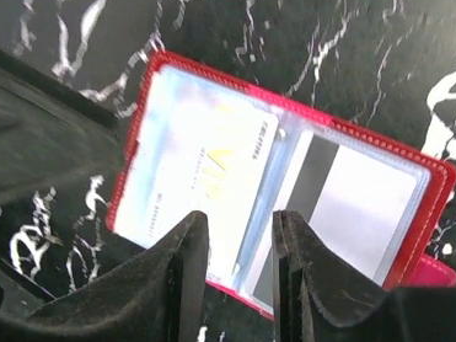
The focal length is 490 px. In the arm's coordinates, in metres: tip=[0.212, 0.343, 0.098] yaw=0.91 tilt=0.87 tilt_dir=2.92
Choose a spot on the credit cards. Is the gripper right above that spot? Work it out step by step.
Credit cards: at (197, 166)
Going straight down, the gripper lands at: (315, 186)
Error right in the picture ≈ -0.061 m
Error up in the picture ≈ 0.005 m
Picture right, in the arm's axes = (cos(yaw), sin(yaw)) = (cos(0.91), sin(0.91)) = (0.614, 0.790)
Picture up, in the arm's axes = (-sin(yaw), cos(yaw)) = (-0.790, 0.614)
Move = error right × picture right + error up × picture up = -0.061 × (0.614, 0.790) + 0.005 × (-0.790, 0.614) = (-0.041, -0.045) m
New position = tip + move = (0.212, 0.343) + (-0.041, -0.045) = (0.171, 0.298) m
Distance to move = √((-0.041)² + (-0.045)²) = 0.061 m
Lined up (within 0.02 m)? 0.061 ≥ 0.02, so no
